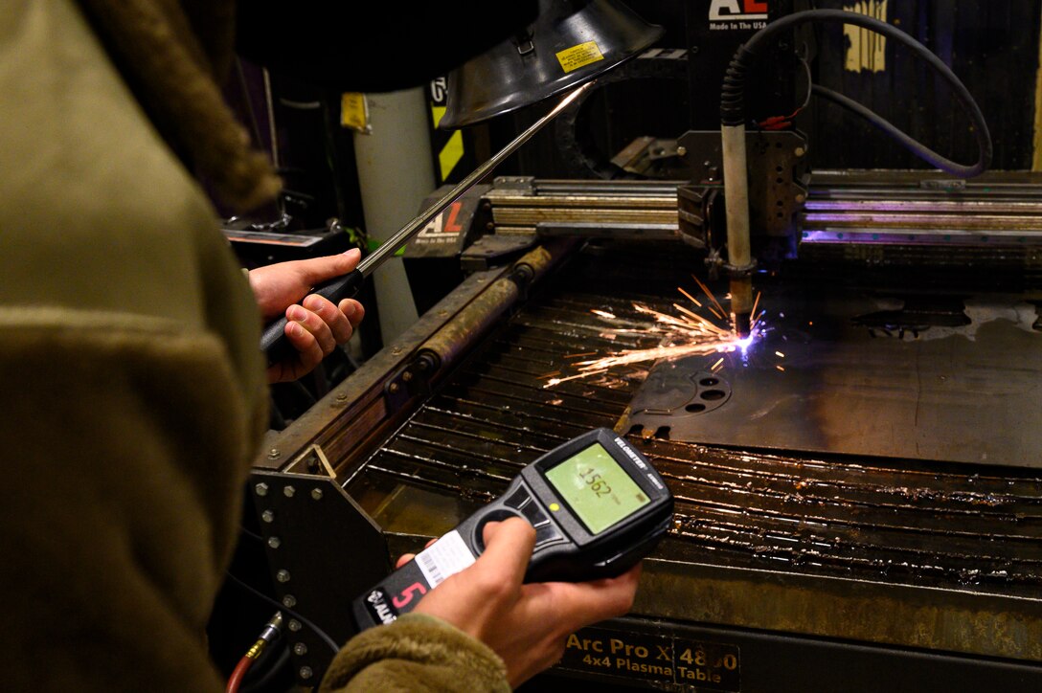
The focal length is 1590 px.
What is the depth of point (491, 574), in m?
0.904
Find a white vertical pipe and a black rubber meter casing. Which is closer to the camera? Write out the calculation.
White vertical pipe: at (394, 190), depth ≈ 225.7 cm
Black rubber meter casing: at (565, 516), depth ≈ 99.1 cm
Compare the depths: 99.1 < 225.7
Closer: black rubber meter casing
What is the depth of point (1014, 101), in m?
2.150
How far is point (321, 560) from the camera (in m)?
1.281
